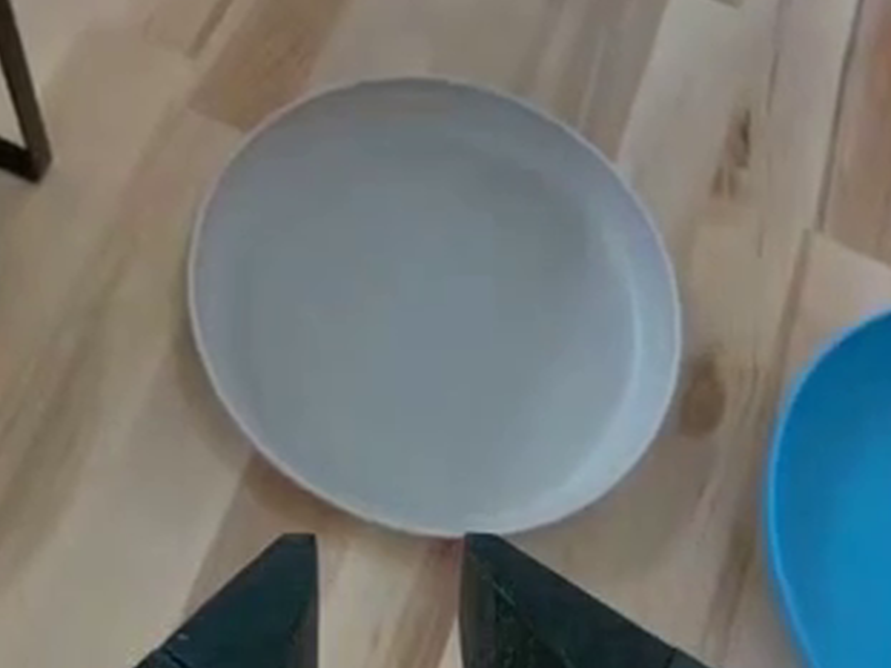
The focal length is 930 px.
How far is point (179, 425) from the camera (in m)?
0.333
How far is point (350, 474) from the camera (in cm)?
33.5
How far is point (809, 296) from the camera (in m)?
0.393
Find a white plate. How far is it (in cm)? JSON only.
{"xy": [434, 296], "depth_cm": 36.4}
